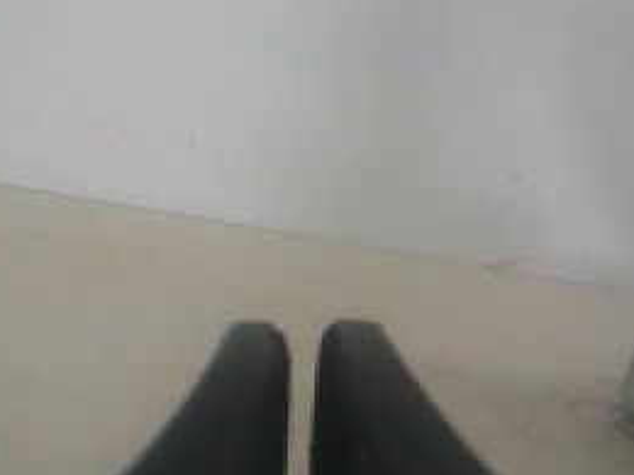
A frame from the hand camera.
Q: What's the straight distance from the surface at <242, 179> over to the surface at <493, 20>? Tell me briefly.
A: It's about 179 mm.
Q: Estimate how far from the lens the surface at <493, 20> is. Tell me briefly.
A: I'd say 696 mm.
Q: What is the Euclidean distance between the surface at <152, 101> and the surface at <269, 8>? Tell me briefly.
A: roughly 87 mm
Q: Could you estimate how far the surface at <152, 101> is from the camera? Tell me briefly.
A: Close to 676 mm.
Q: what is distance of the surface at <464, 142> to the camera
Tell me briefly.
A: The surface at <464, 142> sits about 732 mm away.
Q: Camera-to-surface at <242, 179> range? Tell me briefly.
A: Roughly 712 mm from the viewpoint.
